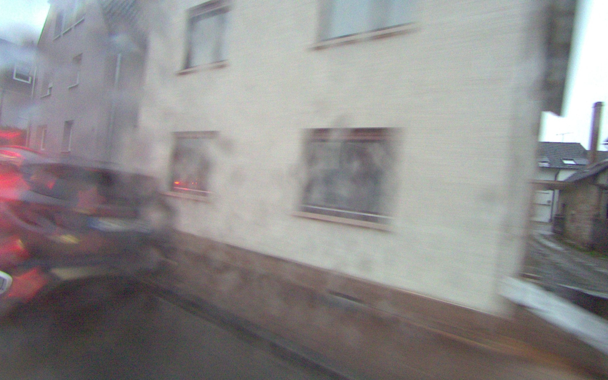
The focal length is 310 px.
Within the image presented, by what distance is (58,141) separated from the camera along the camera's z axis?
14245mm

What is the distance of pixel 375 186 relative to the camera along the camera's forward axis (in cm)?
518

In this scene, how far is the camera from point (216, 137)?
6.47 metres

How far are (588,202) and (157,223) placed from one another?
2305cm

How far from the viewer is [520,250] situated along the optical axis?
3.60 meters

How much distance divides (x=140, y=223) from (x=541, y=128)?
14.9 ft

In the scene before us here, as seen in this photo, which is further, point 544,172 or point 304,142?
point 544,172

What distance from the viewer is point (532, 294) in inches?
184

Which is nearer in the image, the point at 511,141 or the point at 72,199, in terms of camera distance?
the point at 72,199

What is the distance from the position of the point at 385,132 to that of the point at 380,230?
1368 millimetres

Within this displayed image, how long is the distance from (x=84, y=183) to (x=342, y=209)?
3.43 metres

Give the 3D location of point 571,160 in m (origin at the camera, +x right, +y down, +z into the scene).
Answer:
(31.19, -4.30, 36.69)

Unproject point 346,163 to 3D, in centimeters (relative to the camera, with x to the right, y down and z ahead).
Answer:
(72, -59, 543)

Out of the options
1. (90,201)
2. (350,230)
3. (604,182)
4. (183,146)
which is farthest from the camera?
(604,182)

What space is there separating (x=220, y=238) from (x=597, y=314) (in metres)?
6.78

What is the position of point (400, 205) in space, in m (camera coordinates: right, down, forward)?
(1.33, 0.10, 4.34)

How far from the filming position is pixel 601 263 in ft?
43.2

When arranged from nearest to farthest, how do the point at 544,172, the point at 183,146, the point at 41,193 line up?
the point at 41,193 < the point at 183,146 < the point at 544,172

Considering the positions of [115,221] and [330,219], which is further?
[330,219]

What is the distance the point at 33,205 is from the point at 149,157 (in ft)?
17.2

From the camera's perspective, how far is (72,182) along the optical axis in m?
3.00

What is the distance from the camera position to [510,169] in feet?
12.1

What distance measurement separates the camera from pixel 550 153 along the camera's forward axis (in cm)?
3933
